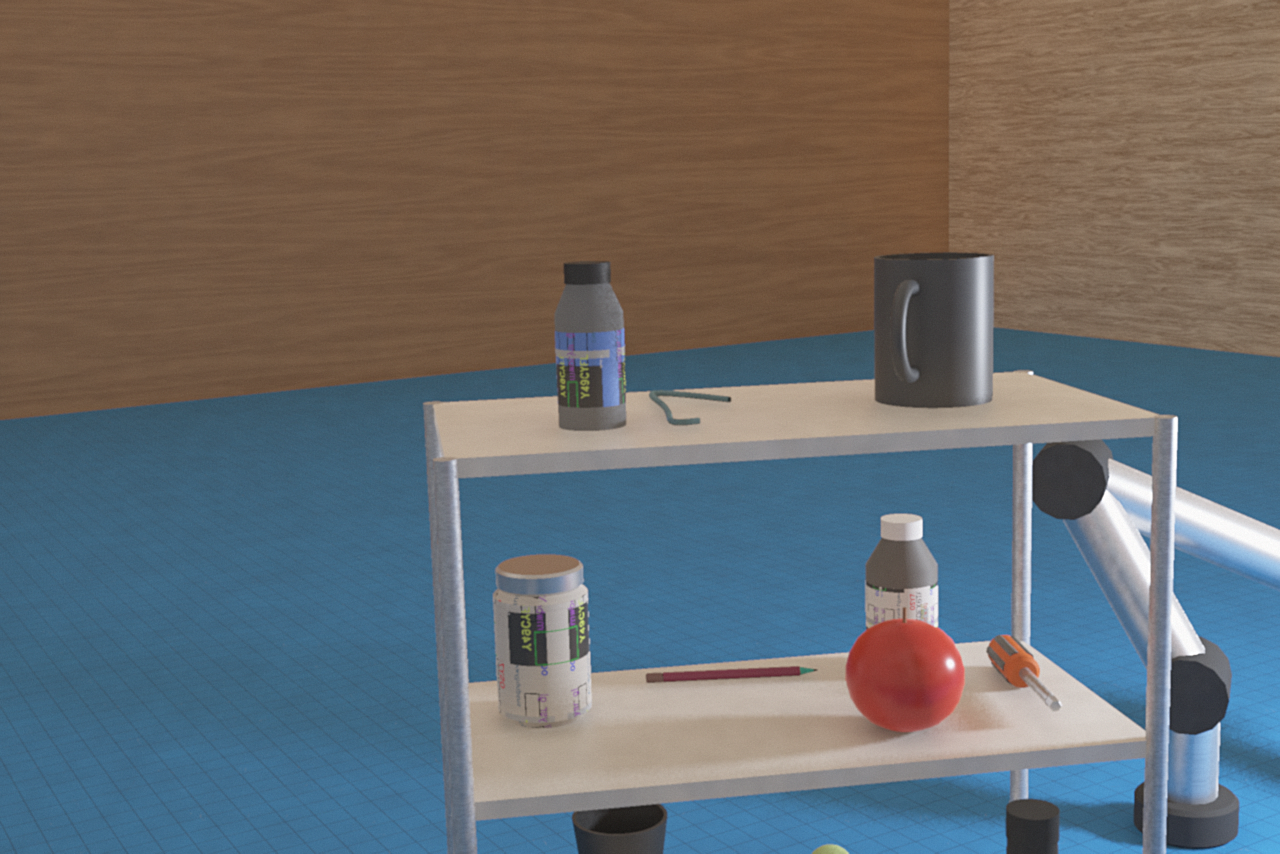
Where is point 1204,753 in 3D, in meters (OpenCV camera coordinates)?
(0.490, 0.284, 1.365)

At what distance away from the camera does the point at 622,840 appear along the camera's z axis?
1225mm

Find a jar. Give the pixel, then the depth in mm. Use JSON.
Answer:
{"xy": [542, 641], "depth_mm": 1056}

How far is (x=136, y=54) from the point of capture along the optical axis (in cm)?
406.9

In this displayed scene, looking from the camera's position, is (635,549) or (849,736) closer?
(849,736)

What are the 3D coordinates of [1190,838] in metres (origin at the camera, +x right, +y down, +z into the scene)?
(0.476, 0.356, 1.359)

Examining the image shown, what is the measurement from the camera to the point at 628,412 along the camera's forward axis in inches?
41.87

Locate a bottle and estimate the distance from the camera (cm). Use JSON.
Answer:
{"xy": [590, 350], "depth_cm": 98.5}

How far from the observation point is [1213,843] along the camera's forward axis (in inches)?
53.51

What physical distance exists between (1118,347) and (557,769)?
4095 mm

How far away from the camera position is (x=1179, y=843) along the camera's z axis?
1.363 metres

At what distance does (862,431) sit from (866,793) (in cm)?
64.8

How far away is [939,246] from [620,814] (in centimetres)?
449.7

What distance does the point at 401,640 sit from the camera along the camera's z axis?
203.7cm

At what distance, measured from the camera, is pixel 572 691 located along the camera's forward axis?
1.070m

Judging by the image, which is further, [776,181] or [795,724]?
[776,181]

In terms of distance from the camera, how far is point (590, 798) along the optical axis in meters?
0.963

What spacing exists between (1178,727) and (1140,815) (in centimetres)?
9.5

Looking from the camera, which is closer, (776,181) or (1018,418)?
(1018,418)
